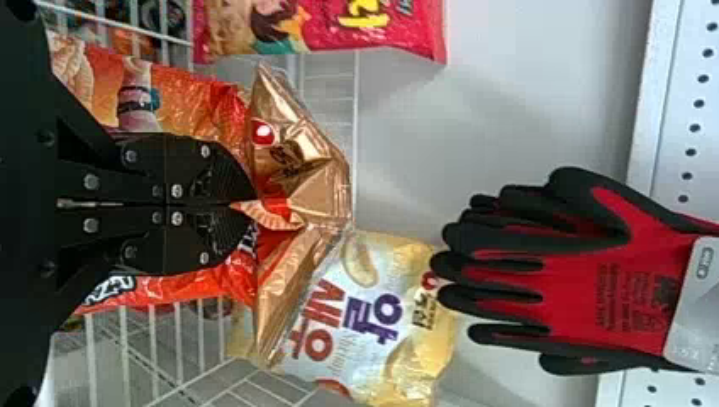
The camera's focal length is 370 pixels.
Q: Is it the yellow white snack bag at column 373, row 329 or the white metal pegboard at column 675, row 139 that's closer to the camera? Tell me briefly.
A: The white metal pegboard.
